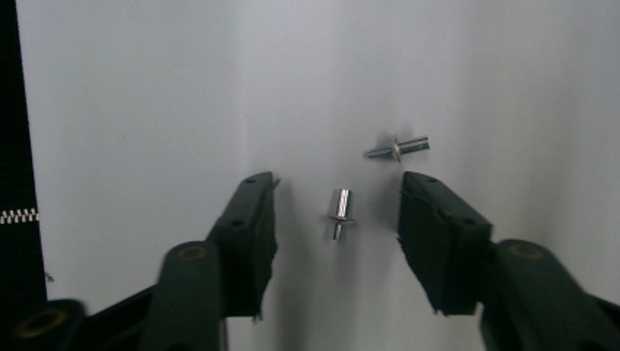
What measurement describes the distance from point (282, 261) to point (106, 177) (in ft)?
0.220

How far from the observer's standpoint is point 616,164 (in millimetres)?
107

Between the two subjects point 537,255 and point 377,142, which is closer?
point 537,255

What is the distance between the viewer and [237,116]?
0.343ft

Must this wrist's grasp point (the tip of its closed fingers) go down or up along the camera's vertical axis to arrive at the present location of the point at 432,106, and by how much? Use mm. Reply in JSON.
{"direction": "up", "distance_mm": 29}

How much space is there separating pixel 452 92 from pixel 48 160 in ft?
0.449

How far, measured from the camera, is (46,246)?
0.112 m

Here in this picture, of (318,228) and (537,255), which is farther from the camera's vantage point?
(318,228)

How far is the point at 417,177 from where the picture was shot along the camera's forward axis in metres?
0.092

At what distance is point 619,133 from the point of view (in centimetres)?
10.5

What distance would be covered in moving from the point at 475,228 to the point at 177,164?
3.56 inches

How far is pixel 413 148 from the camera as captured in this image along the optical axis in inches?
4.09

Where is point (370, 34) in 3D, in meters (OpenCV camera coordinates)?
(0.019, -0.045, 0.101)

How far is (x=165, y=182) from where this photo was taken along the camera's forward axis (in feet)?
0.354

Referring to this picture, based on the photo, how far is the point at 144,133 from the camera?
106 mm

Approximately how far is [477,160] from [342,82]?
0.052 m

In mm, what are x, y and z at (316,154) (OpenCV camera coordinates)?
(2, -7, 106)

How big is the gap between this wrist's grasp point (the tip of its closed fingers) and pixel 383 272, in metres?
0.033

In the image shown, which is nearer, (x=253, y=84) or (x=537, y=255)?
(x=537, y=255)

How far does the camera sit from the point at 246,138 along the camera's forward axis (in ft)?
0.347

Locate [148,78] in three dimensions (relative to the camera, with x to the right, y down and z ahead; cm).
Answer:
(-5.2, -3.2, 10.3)

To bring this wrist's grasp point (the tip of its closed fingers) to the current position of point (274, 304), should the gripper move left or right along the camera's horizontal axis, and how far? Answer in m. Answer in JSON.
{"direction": "left", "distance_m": 0.022}

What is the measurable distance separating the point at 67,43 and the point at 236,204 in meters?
0.082

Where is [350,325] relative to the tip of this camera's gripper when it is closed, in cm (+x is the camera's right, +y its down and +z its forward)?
(0.6, 4.8, 0.4)

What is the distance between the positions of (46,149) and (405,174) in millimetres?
121
